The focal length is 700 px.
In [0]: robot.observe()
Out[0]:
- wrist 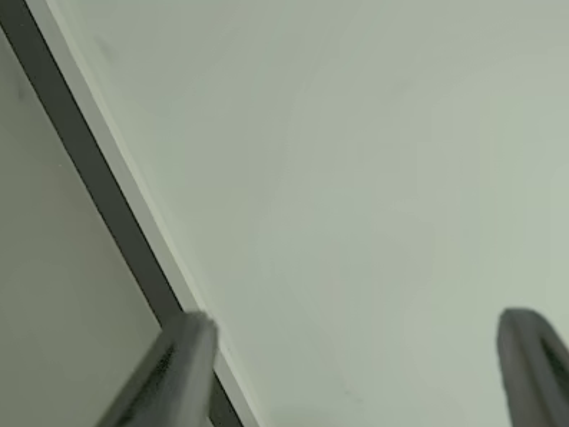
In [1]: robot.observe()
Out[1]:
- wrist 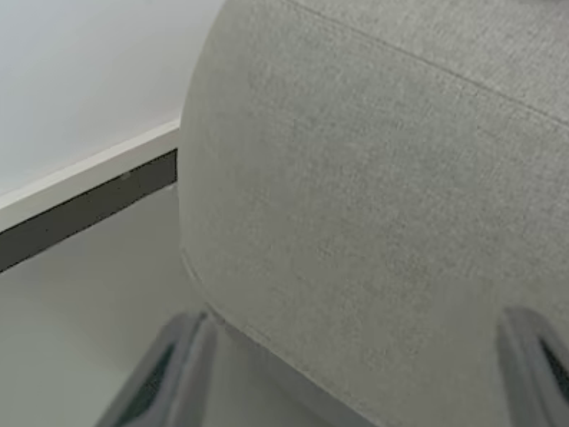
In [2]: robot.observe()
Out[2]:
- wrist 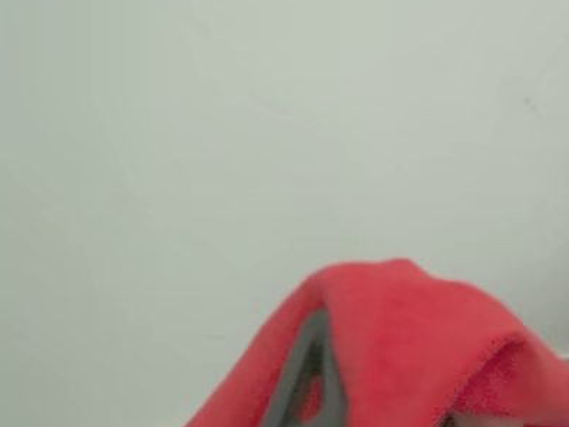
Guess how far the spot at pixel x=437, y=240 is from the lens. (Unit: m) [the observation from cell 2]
0.799
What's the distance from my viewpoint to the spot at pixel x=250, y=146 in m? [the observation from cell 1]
0.403
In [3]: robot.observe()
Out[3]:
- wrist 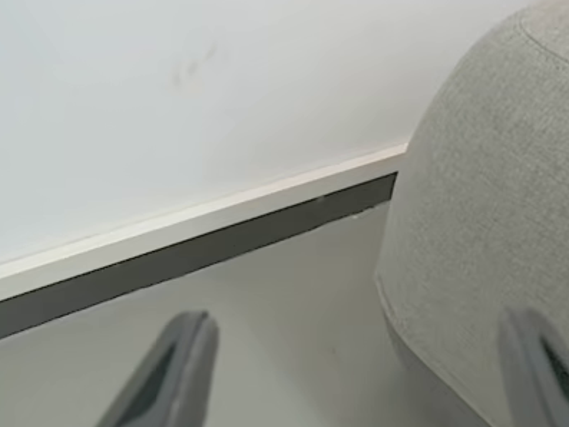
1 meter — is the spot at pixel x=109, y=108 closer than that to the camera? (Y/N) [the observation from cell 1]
Y
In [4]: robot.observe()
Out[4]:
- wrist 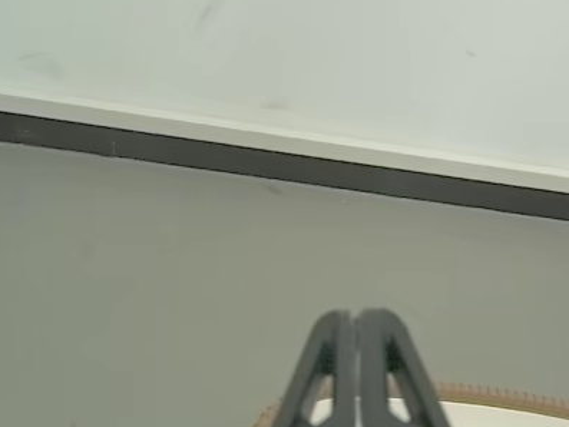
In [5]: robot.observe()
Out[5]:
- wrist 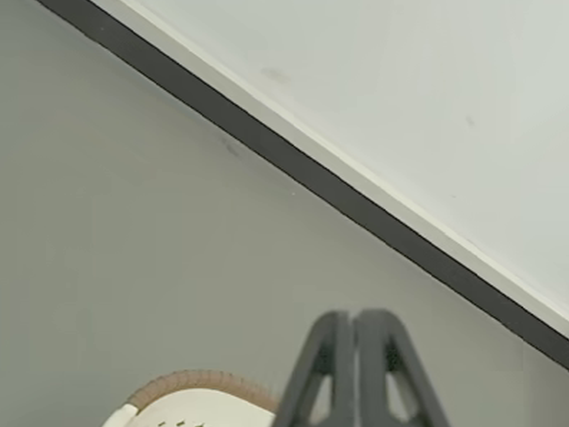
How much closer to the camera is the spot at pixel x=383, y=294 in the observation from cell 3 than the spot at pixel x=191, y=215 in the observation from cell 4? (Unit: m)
0.305
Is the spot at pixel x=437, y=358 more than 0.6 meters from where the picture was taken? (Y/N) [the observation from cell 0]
Y
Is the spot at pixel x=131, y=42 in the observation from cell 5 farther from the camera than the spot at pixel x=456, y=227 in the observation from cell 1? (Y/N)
Y
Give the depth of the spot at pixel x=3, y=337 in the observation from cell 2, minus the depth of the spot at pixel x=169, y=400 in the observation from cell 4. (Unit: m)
0.105
